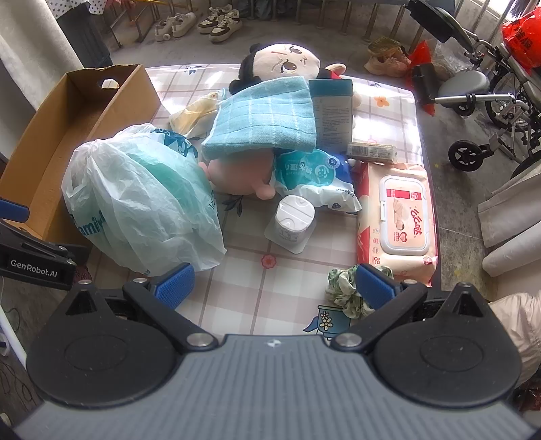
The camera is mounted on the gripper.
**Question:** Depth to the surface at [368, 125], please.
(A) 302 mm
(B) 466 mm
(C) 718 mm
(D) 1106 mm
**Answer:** B

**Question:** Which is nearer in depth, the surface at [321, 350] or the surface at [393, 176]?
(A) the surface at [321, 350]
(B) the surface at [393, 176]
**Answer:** A

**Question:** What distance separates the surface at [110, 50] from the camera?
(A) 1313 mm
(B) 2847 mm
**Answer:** A

